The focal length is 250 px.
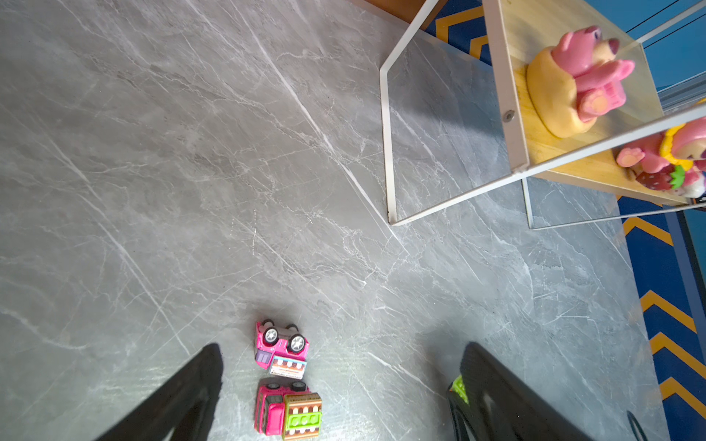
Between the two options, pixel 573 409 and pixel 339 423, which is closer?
pixel 339 423

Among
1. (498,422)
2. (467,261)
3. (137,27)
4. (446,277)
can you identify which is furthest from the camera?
(467,261)

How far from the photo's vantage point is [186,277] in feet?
0.681

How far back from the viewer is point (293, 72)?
0.941 feet

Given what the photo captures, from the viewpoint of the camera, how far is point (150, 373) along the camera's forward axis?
18.7cm

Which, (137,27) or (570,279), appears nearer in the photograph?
(137,27)

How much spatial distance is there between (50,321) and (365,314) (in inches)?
9.75

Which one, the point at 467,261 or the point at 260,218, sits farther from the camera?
the point at 467,261

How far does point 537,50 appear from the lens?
193 millimetres

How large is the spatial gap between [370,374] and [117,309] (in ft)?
0.745

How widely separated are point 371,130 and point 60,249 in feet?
1.000

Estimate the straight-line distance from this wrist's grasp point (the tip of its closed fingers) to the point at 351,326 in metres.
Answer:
0.174

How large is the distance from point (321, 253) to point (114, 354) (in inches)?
6.87

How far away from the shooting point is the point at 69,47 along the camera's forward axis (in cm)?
20.4

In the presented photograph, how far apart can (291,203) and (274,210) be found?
1.9cm

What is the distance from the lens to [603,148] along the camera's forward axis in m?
0.130

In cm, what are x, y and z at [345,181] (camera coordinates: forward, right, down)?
(28.7, 0.2, -3.8)

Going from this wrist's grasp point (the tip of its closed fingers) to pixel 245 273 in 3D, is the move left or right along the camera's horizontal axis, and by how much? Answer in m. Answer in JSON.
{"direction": "left", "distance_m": 0.089}

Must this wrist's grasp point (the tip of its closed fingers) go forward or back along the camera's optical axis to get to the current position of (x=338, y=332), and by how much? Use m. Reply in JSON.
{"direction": "forward", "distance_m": 0.157}

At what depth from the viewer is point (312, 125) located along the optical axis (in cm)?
28.3

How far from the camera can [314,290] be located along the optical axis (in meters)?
0.249

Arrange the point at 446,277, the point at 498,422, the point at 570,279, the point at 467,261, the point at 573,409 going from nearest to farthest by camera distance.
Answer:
the point at 498,422 → the point at 446,277 → the point at 467,261 → the point at 573,409 → the point at 570,279

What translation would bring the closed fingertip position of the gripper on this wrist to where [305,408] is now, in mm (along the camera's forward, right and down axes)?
(102, -30, 92)

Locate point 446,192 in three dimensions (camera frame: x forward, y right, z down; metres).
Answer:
(0.352, 0.146, -0.031)

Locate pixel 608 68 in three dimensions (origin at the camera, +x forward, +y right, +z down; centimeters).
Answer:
(14.6, 15.6, -8.1)

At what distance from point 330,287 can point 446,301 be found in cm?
15.9

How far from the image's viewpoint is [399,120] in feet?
1.119
